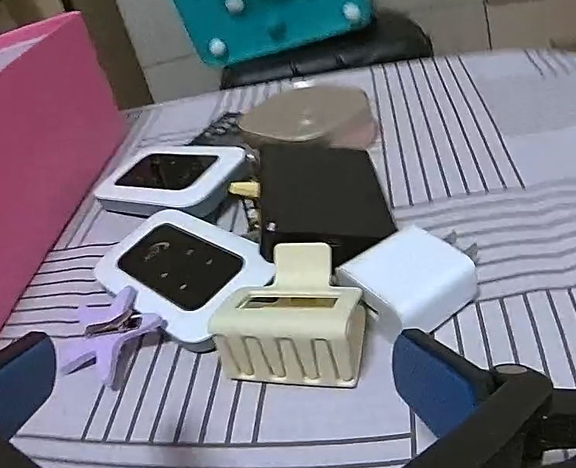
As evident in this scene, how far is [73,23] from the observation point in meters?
0.371

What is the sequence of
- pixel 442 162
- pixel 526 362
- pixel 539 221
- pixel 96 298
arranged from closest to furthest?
pixel 526 362 → pixel 539 221 → pixel 96 298 → pixel 442 162

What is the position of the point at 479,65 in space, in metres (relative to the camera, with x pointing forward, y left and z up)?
(0.401, -0.145, 0.123)

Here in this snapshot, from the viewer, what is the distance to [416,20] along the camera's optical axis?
101.9 cm

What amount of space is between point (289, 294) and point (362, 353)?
0.118ft

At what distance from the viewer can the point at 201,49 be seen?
91.3 centimetres

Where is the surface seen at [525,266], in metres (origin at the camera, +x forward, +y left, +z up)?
(0.231, -0.101, -0.014)

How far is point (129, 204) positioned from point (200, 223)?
64 mm

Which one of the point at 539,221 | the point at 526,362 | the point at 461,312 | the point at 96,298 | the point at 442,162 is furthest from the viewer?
the point at 442,162

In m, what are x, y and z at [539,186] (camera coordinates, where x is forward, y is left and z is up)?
(0.273, -0.128, 0.023)

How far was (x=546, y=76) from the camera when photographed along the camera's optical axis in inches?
14.48

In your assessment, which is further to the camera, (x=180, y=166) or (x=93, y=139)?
(x=93, y=139)

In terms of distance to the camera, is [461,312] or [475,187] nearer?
[461,312]

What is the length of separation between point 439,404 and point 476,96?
296 millimetres

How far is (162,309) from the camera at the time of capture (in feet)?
0.816

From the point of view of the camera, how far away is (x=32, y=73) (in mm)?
318

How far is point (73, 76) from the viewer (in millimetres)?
363

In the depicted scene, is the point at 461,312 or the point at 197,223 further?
the point at 197,223

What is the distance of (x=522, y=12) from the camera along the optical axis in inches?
38.74

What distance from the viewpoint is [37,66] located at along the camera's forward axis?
32.3 cm

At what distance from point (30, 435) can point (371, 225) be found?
169 millimetres

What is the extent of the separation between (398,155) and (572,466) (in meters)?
0.275

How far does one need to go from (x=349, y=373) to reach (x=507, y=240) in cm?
10.0
